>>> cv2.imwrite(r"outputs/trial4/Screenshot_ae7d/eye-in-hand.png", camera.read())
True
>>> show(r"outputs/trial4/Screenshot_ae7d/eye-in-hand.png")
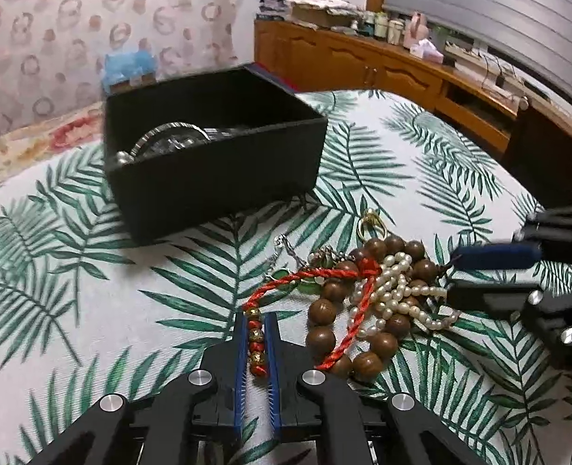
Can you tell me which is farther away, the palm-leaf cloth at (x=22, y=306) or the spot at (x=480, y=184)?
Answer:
It's the spot at (x=480, y=184).
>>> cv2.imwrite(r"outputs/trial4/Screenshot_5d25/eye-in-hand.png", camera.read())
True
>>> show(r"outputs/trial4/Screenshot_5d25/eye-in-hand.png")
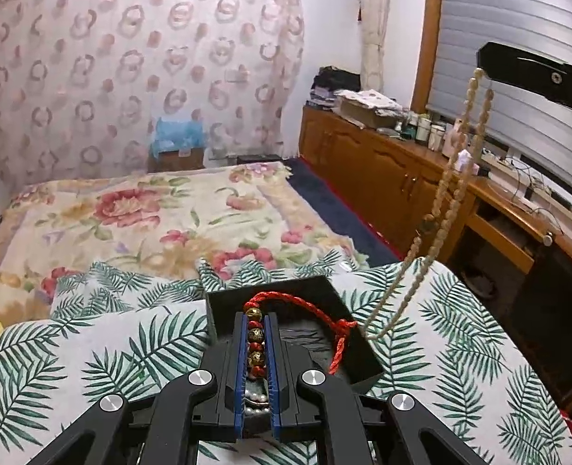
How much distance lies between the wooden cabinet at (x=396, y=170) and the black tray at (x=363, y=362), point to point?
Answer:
approx 146 centimeters
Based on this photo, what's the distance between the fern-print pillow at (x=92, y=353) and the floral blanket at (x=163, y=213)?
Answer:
Around 82 centimeters.
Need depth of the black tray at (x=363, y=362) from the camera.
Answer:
24 centimeters or so.
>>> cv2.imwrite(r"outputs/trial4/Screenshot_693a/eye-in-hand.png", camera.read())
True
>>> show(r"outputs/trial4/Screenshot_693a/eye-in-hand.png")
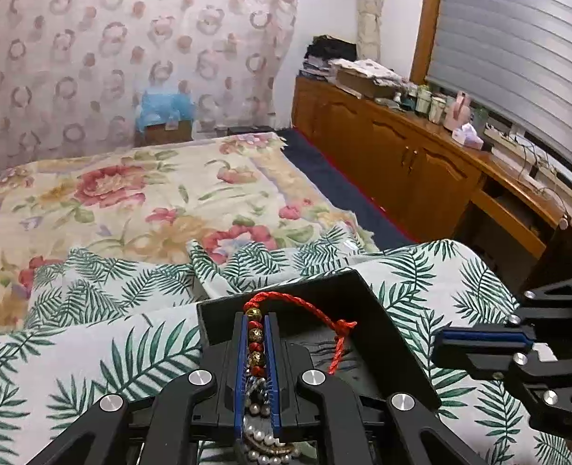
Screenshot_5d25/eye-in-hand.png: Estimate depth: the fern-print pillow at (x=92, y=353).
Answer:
About 23 centimeters from the camera.
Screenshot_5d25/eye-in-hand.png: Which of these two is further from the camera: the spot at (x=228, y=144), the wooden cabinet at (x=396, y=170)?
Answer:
The spot at (x=228, y=144) is further away.
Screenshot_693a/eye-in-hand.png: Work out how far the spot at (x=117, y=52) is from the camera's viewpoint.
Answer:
Somewhere near 128 centimeters.
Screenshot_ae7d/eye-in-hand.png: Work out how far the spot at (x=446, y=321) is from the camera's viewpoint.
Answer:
It's about 14 centimeters away.
